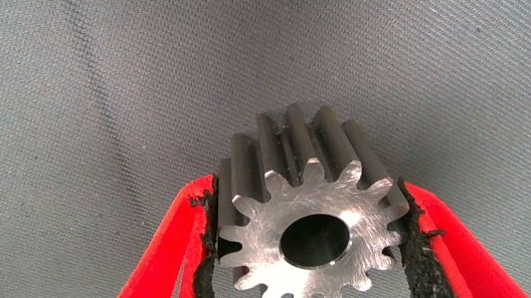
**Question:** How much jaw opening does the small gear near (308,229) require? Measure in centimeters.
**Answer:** about 3.9 centimeters

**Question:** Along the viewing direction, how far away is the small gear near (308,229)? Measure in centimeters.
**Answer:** about 8.9 centimeters

